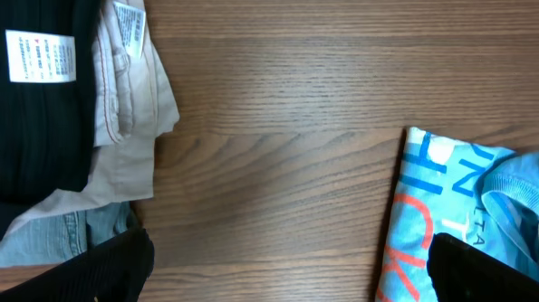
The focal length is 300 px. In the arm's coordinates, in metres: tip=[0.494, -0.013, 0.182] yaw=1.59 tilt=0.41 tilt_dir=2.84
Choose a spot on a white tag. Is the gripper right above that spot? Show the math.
White tag: at (41, 51)
Going straight down, the gripper lands at: (262, 162)
Offset right in the picture ~ -0.125 m
Offset up in the picture ~ 0.075 m
Picture right, in the arm's axes = (cos(yaw), sin(yaw)) = (cos(1.59), sin(1.59)) = (-0.019, 1.000)
Picture up, in the arm's axes = (-sin(yaw), cos(yaw)) = (-1.000, -0.019)
Move = offset right * picture right + offset up * picture up = -0.125 * (-0.019, 1.000) + 0.075 * (-1.000, -0.019) = (-0.073, -0.126) m
Target = tip + move = (0.494, -0.013) + (-0.073, -0.126) = (0.421, -0.139) m
Distance to move = sqrt((-0.073)**2 + (-0.126)**2) = 0.146 m
Lined up (within 0.02 m)? 0.146 >= 0.02, so no
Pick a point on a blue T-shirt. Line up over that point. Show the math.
Blue T-shirt: at (477, 193)
Going straight down, the gripper lands at: (262, 162)
Offset right in the picture ~ 0.211 m
Offset up in the picture ~ -0.029 m
Picture right, in the arm's axes = (cos(yaw), sin(yaw)) = (cos(1.59), sin(1.59)) = (-0.019, 1.000)
Picture up, in the arm's axes = (-sin(yaw), cos(yaw)) = (-1.000, -0.019)
Move = offset right * picture right + offset up * picture up = 0.211 * (-0.019, 1.000) + (-0.029) * (-1.000, -0.019) = (0.025, 0.212) m
Target = tip + move = (0.494, -0.013) + (0.025, 0.212) = (0.519, 0.199) m
Distance to move = sqrt(0.025**2 + 0.212**2) = 0.213 m
Lined up before the move (within 0.02 m)? 0.213 >= 0.02, so no
